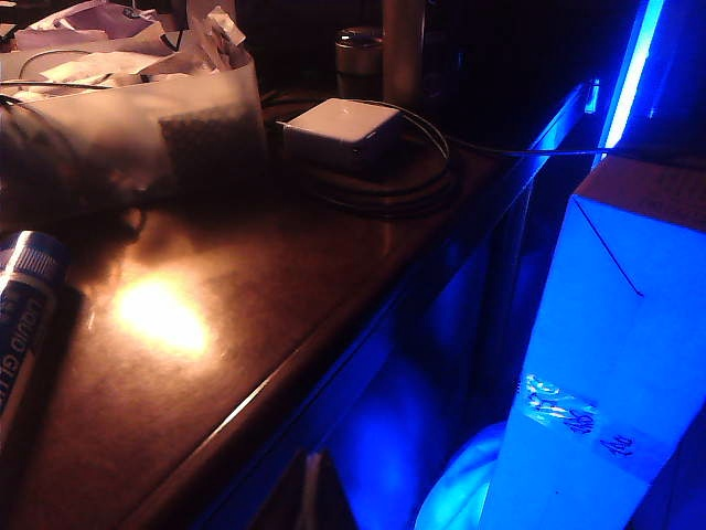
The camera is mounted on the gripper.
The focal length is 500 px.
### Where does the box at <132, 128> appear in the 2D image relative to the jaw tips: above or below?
above

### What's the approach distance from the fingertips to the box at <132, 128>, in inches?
11.1 inches

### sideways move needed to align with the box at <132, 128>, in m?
left: 0.154 meters

